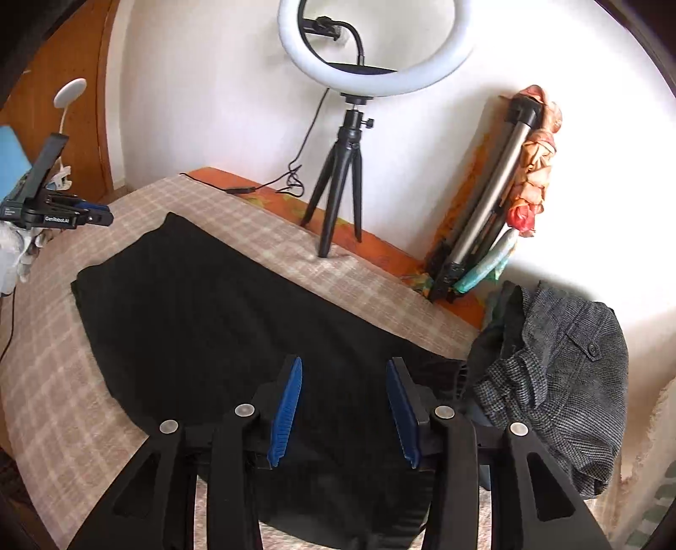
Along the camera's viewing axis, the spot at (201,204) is 16.8 inches out.
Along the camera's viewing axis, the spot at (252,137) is 18.9 inches out.
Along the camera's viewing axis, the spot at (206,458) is 2.3 inches out.
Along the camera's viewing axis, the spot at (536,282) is 12.4 inches out.
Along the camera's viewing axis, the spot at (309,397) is 8.6 inches out.
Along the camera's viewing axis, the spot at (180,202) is 16.8 inches out.
